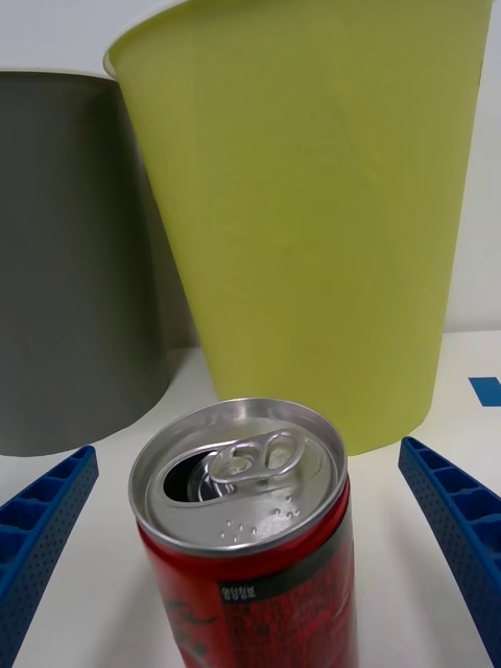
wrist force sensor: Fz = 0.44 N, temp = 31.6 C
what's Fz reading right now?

Fz is reading 0.44 N.

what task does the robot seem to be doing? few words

Grasping a drink can, maybe to bin it

Is the red can near column 245, row 543 farther from the camera than the spot at column 308, row 92?

no

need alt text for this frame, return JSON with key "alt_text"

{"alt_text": "Opened red drink can between two blue gripper fingers, with a dark gray bin and a yellow-green bin behind it on a white surface."}

Pick the farther one: the light green bin near column 313, row 209 or the gray bin near column 73, row 261.

gray bin

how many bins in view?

Two

